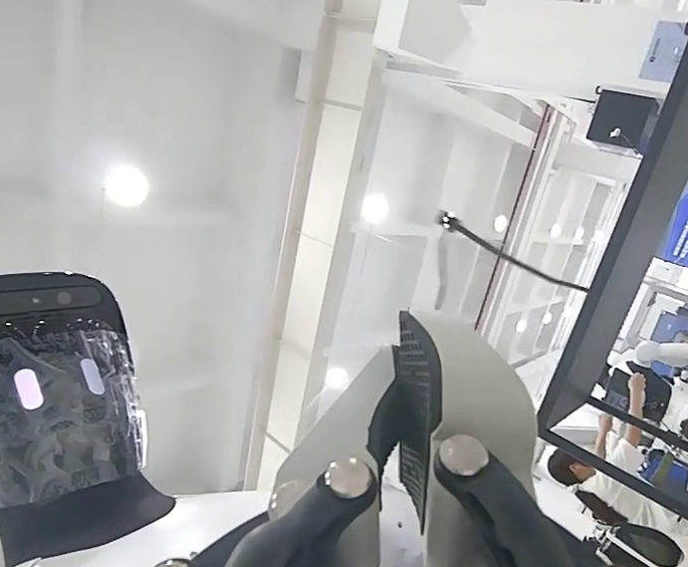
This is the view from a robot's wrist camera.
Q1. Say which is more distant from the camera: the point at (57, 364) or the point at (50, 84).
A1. Probably the point at (50, 84).

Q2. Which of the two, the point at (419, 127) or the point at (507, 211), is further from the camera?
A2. The point at (507, 211) sits farther back.

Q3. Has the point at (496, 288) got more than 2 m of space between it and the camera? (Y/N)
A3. Y.

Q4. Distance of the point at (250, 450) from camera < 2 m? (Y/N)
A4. N.

